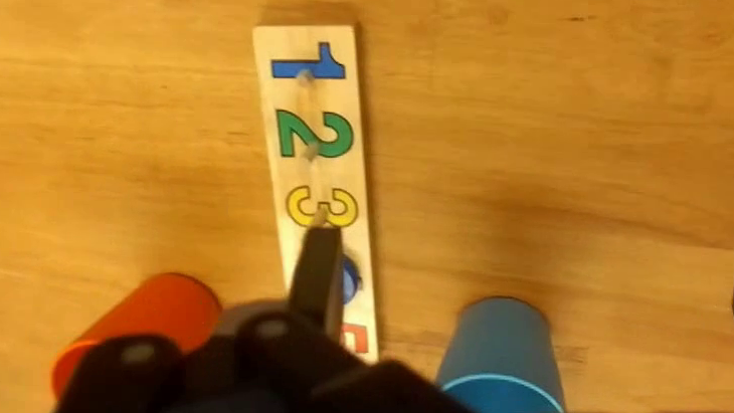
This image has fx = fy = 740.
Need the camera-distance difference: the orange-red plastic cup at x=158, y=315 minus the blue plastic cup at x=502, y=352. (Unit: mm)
58mm.
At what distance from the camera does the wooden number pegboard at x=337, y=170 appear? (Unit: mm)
410mm.
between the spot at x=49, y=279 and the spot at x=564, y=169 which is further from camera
The spot at x=49, y=279.
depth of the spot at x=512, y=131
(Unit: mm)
385mm.
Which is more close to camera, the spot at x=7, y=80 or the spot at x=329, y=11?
The spot at x=329, y=11.
